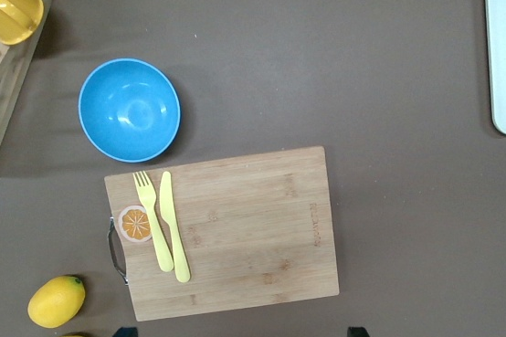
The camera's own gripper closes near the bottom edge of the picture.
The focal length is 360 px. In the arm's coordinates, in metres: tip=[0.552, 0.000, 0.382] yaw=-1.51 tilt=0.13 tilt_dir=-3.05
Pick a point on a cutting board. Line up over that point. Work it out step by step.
Cutting board: at (254, 213)
Going straight down, the gripper lands at: (258, 189)
Gap right in the image ≈ -0.006 m
Gap up in the image ≈ -0.036 m
Image right, in the arm's axes = (cos(yaw), sin(yaw)) = (cos(-1.51), sin(-1.51)) = (0.061, -0.998)
Image up, in the arm's axes = (-sin(yaw), cos(yaw)) = (0.998, 0.061)
Move = gap right × image right + gap up × image up = -0.006 × (0.061, -0.998) + (-0.036) × (0.998, 0.061) = (-0.036, 0.004) m
New position = tip + move = (0.552, 0.000) + (-0.036, 0.004) = (0.516, 0.004) m
Distance to move = √((-0.036)² + 0.004²) = 0.036 m
Lined up before moving (within 0.02 m)? 0.036 ≥ 0.02, so no
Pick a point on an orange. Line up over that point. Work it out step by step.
Orange: at (133, 224)
Going straight down, the gripper lands at: (258, 189)
Gap right in the image ≈ -0.188 m
Gap up in the image ≈ -0.048 m
Image right, in the arm's axes = (cos(yaw), sin(yaw)) = (cos(-1.51), sin(-1.51)) = (0.061, -0.998)
Image up, in the arm's axes = (-sin(yaw), cos(yaw)) = (0.998, 0.061)
Move = gap right × image right + gap up × image up = -0.188 × (0.061, -0.998) + (-0.048) × (0.998, 0.061) = (-0.059, 0.185) m
New position = tip + move = (0.552, 0.000) + (-0.059, 0.185) = (0.493, 0.185) m
Distance to move = √((-0.059)² + 0.185²) = 0.194 m
Lined up before moving (within 0.02 m)? 0.194 ≥ 0.02, so no
